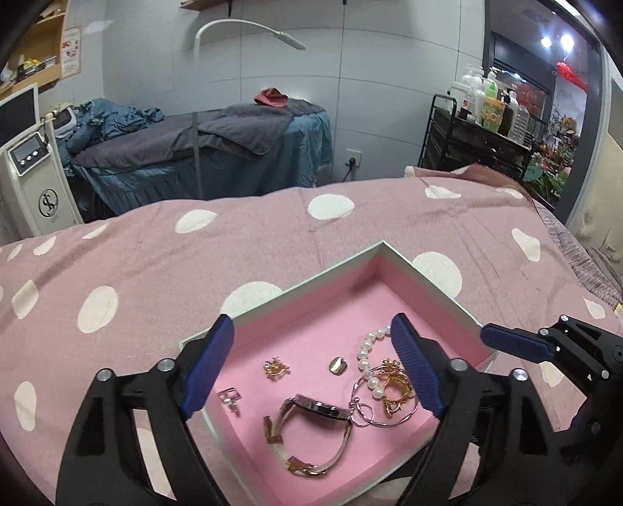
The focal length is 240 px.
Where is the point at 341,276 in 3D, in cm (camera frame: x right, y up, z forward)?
(2.7, -2.3, 21.1)

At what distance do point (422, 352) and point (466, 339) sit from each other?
0.413ft

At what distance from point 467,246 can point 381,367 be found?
0.207m

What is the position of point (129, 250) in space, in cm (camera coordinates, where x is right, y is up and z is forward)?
(-25.4, 0.1, 26.5)

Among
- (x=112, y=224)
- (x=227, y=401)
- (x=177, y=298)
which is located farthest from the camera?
(x=112, y=224)

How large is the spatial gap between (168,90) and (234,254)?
1.798 m

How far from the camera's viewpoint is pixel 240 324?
17.1 centimetres

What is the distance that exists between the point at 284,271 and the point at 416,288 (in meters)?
0.136

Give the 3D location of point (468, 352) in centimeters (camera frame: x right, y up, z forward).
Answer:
(13.7, -8.8, 16.2)

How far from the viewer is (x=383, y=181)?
40.9 cm

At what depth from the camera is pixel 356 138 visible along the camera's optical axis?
47.10 inches

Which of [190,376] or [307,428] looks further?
[307,428]

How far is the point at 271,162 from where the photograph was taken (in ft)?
2.401

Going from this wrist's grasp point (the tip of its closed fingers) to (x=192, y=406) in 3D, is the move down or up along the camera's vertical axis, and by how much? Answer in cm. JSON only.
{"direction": "down", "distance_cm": 1.7}

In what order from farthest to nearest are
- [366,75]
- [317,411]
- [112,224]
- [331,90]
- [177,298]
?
[331,90]
[366,75]
[112,224]
[177,298]
[317,411]

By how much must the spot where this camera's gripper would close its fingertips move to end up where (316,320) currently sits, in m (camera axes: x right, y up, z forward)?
(0.005, -0.028, 0.082)

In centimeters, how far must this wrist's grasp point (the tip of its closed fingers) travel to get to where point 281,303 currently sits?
5.8

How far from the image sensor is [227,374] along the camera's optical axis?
0.172 m

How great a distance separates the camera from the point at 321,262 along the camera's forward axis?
0.265m

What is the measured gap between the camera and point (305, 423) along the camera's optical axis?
0.145 metres

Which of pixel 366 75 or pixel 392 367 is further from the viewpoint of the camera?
pixel 366 75

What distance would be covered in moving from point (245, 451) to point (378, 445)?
97 mm

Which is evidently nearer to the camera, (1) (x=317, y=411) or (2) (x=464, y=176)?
(1) (x=317, y=411)

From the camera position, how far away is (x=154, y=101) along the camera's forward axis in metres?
1.298

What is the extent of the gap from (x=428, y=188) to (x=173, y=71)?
1.817 m

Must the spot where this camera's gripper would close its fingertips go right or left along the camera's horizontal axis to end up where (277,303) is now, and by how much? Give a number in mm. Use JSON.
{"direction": "left", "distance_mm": 26}

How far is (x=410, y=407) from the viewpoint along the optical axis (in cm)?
14.8
